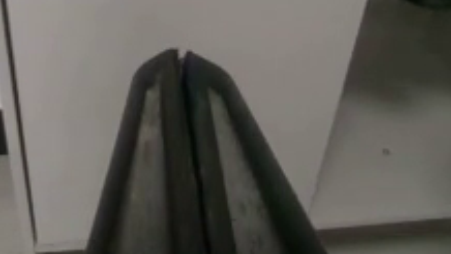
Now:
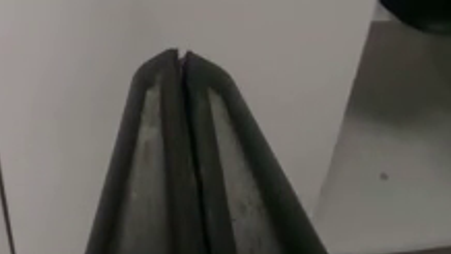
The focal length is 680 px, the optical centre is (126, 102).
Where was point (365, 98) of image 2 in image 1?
[363, 74]
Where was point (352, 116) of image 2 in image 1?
[350, 94]
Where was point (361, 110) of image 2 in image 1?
[360, 86]
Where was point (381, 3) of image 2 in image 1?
out of view
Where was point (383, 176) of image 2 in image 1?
[384, 151]
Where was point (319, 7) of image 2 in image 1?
out of view
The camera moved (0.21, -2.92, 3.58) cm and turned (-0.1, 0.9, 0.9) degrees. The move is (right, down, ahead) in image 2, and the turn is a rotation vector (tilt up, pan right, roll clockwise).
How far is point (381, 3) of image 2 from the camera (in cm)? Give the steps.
Same point in image 1: out of view, so can't triangulate
Estimated depth ≈ 54.7 cm
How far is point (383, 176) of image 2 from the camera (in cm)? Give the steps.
Same point in image 1: (384, 151)
Lens distortion: small
Corrected for the turn = (384, 151) rotated by (0.1, -0.9, -0.9) degrees = (373, 146)
Parallax in y = 146 - 176 = -30 px
Pixels from centre = 146 - 102 = 44 px
Depth = (focal length × move down - pixels from centre × move ahead) / parallax = (680 × (-2.92) - 44 × 3.58) / (-30) = (-1985.6 - 157.52) / (-30) = -2143.12 / (-30) = 71.4 cm
